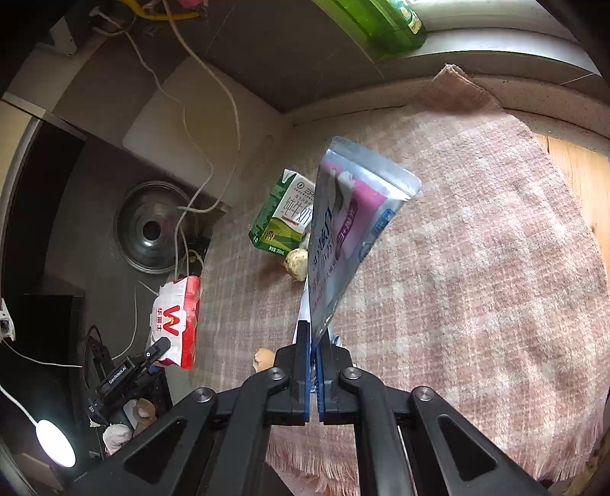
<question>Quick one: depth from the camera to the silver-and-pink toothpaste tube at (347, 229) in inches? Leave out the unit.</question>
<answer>2.9</answer>
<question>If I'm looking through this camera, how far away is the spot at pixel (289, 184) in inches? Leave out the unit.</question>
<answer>11.0</answer>
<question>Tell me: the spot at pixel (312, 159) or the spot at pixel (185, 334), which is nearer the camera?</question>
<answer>spot at pixel (185, 334)</answer>
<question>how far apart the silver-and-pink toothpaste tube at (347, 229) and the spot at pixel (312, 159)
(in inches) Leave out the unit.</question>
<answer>14.8</answer>
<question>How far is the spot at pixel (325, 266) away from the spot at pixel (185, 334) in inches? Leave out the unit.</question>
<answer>11.0</answer>
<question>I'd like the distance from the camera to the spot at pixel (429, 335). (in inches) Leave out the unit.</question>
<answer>6.5</answer>
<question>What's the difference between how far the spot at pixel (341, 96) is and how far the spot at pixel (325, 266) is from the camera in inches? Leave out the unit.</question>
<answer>11.0</answer>
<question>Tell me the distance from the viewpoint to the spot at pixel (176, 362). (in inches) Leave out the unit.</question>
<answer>10.5</answer>
